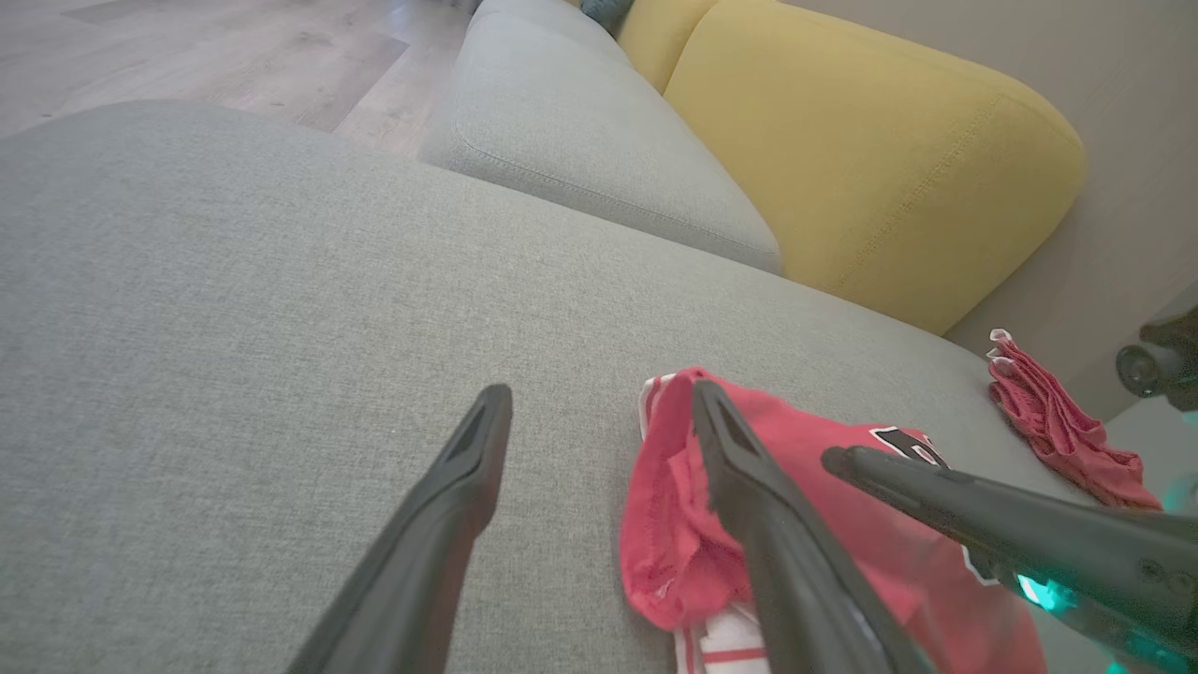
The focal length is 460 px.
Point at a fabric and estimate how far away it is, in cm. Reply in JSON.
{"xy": [1067, 433], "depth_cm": 40.5}
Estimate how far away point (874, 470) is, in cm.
12.8
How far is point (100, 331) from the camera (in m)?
0.171
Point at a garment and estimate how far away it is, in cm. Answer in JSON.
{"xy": [962, 616], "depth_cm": 19.7}
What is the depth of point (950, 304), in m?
0.740
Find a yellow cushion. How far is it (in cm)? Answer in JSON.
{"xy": [904, 160], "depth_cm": 62.6}
